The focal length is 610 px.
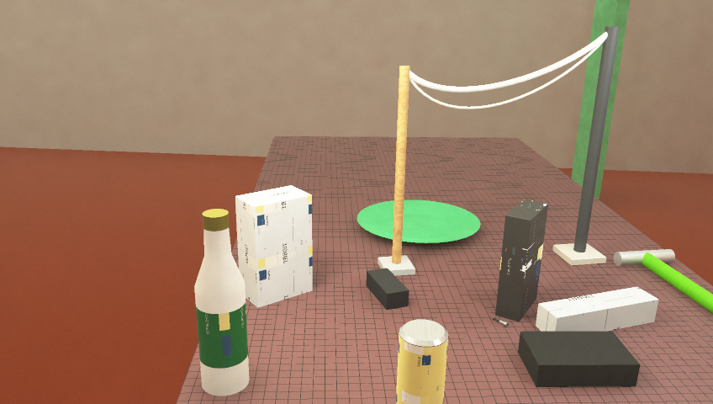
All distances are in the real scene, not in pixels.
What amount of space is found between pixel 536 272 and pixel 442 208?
1.439 feet

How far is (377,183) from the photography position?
5.334 ft

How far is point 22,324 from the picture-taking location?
2085 mm

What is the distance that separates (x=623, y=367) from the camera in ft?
2.565

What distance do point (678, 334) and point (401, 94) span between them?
1.850ft

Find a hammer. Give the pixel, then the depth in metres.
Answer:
(666, 273), 1.078 metres

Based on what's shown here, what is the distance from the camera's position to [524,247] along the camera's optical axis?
0.906m

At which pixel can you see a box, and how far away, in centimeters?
(578, 359), 78.8 centimeters

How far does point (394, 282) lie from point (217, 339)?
0.356 metres

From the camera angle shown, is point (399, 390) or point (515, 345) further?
point (515, 345)

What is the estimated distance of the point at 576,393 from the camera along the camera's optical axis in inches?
30.58

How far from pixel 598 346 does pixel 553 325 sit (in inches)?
3.11

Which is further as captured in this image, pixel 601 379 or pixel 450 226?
pixel 450 226

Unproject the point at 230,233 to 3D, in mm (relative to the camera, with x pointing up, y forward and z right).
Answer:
(-150, 2901, -598)

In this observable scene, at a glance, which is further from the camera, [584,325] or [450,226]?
[450,226]

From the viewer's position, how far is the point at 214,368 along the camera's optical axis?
2.449ft

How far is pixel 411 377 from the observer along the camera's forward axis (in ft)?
2.139

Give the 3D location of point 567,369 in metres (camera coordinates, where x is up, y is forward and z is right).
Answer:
(-0.214, 0.780, 0.270)

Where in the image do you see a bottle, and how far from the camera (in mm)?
(221,311), 722 mm

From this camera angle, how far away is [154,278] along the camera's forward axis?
7.997 feet
